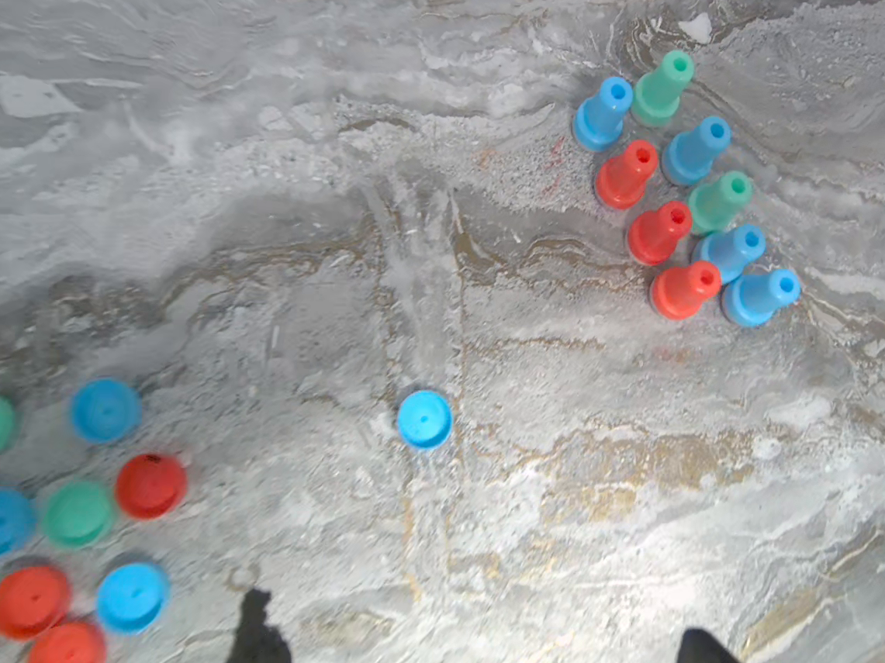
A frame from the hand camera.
<question>Going sideways from the right border of the picture to the round blue cap at [426, 417], would the path cross the red cap at [151, 478]'s horizontal position?</question>
<answer>No</answer>
<question>If the round blue cap at [426, 417] were nudged slightly to the left from the camera's view, would the round blue cap at [426, 417] and the red cap at [151, 478] end up closer together or further apart?</question>
<answer>Closer together</answer>
